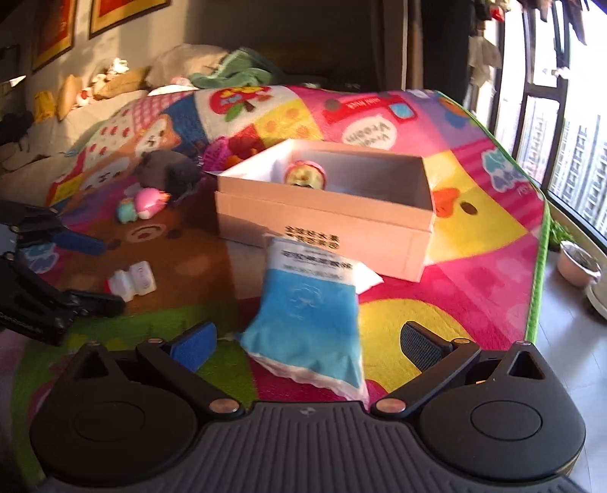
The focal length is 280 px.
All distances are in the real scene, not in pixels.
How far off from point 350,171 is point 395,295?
229 mm

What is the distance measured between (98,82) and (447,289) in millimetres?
1846

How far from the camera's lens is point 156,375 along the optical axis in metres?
0.069

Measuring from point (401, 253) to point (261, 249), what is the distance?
132 mm

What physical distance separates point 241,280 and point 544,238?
39.9 centimetres

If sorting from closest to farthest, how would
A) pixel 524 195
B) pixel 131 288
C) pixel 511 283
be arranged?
1. pixel 131 288
2. pixel 511 283
3. pixel 524 195

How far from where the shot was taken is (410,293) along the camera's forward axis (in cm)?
23.2

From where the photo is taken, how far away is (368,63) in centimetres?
85.6

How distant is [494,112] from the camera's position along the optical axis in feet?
8.566

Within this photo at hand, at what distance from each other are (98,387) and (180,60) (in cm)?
132.5

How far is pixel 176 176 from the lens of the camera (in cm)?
34.2

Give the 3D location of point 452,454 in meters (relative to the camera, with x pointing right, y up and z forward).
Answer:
(0.027, -0.037, 0.038)

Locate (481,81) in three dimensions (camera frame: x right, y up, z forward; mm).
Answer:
(881, 884, 1022)

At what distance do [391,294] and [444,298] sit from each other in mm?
50

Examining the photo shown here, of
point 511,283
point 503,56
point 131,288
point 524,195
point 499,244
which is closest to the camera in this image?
point 131,288

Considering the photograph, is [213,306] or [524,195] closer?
[213,306]

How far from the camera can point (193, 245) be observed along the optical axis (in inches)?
10.90

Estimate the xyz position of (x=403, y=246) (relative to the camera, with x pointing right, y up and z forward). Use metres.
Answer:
(0.080, 0.009, 0.228)

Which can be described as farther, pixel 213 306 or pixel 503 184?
pixel 503 184

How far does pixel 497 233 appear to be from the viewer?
1.064 feet

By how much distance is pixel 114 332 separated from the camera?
0.175 meters

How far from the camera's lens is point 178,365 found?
7.5cm
